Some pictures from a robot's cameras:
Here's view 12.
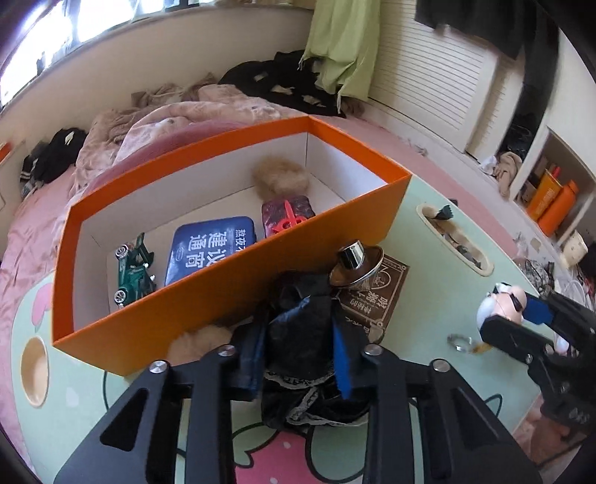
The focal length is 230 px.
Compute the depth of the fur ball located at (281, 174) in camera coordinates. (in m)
approx. 0.192 meters
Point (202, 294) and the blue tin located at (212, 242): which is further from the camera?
the blue tin located at (212, 242)
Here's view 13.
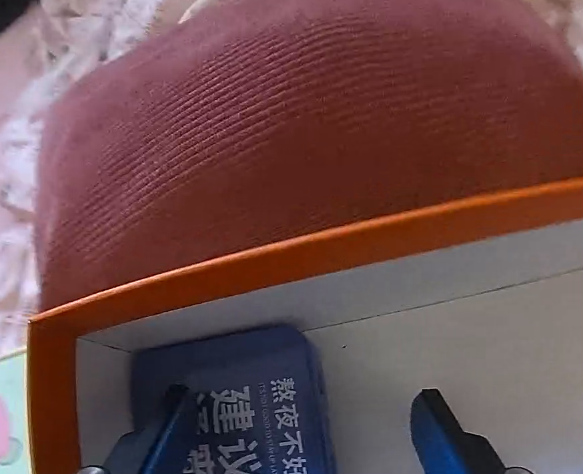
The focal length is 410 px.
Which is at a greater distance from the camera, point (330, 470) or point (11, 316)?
point (11, 316)
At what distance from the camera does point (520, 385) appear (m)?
approx. 0.105 meters
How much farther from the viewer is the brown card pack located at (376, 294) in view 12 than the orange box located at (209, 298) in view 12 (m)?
approx. 0.035 meters
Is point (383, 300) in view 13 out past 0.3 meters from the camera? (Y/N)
N
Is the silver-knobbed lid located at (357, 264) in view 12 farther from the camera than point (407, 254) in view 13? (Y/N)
Y
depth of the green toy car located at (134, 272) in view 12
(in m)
approx. 0.129 meters
